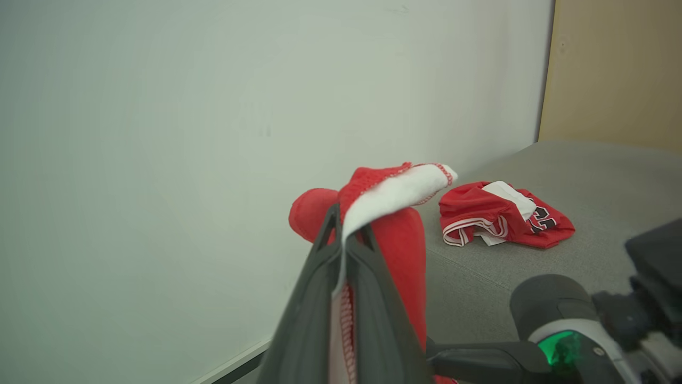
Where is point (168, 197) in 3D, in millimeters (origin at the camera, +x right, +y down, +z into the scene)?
(-334, -11, 481)

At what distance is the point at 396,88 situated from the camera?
29.04 inches

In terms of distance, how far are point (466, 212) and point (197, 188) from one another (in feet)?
1.777

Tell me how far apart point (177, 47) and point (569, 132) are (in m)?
1.462

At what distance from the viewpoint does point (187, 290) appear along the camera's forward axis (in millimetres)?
543

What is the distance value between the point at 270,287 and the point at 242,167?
12.61 inches

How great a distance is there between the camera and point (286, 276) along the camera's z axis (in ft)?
2.237

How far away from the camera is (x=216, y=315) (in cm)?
59.4

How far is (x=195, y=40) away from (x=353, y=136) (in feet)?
1.326

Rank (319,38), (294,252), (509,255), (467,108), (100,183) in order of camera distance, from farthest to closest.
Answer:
(467,108)
(294,252)
(319,38)
(509,255)
(100,183)

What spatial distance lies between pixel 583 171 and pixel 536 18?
31.37 inches

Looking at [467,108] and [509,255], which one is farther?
[467,108]

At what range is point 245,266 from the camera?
0.609 metres

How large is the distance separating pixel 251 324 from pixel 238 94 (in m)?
0.554

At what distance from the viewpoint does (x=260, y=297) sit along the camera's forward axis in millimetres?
654

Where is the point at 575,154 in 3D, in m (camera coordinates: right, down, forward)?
(0.831, -0.174, 0.891)

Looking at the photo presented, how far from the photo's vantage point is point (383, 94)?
2.364 feet

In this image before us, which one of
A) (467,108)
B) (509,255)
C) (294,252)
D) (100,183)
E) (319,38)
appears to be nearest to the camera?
(100,183)

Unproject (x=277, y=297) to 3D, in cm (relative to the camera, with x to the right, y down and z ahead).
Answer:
(-17.7, 25.3, 68.5)

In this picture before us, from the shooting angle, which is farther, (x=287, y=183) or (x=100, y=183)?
(x=287, y=183)

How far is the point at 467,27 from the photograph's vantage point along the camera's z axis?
0.821 m

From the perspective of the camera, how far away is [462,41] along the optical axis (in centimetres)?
83.4

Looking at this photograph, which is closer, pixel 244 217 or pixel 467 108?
pixel 244 217
